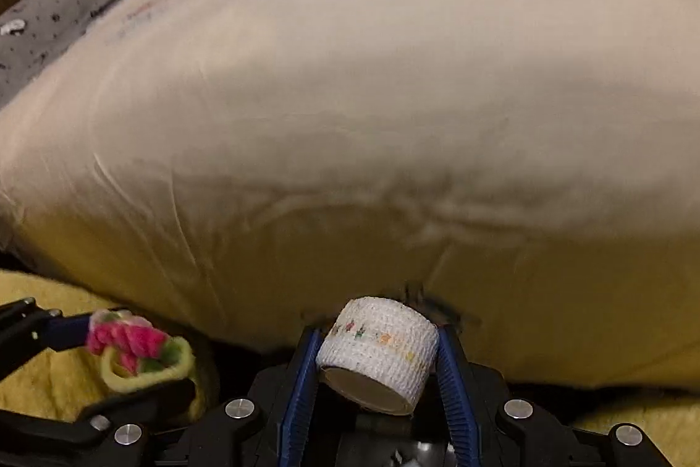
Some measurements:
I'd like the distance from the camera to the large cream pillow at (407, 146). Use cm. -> About 13.0 cm.
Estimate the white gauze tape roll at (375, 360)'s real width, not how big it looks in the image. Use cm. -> About 3.3 cm.
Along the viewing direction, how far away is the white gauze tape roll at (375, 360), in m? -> About 0.103 m.
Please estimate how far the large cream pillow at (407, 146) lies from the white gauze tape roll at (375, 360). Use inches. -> About 2.9 in.
